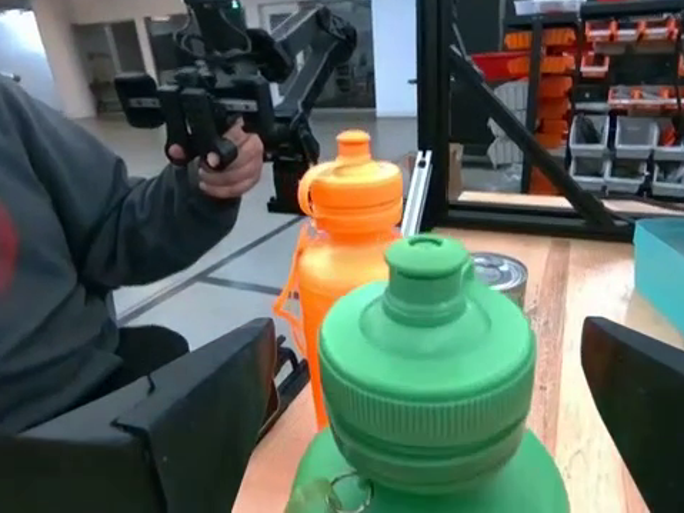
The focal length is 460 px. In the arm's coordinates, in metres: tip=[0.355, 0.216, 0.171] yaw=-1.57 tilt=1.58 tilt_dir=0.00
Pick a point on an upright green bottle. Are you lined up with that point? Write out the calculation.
Upright green bottle: at (421, 355)
Where the gripper would land if lowered straight down: (427, 338)
Gap right in the image ≈ -0.003 m
Gap up in the image ≈ -0.019 m
Image right, in the arm's axes = (cos(yaw), sin(yaw)) = (cos(-1.57), sin(-1.57)) = (0.001, -1.000)
Image up, in the arm's axes = (-sin(yaw), cos(yaw)) = (1.000, 0.001)
Move = gap right × image right + gap up × image up = -0.003 × (0.001, -1.000) + (-0.019) × (1.000, 0.001) = (-0.019, 0.003) m
Target = tip + move = (0.355, 0.216) + (-0.019, 0.003) = (0.336, 0.219) m
Distance to move = √((-0.019)² + 0.003²) = 0.019 m
Lined up (within 0.02 m)? 0.019 < 0.02, so yes
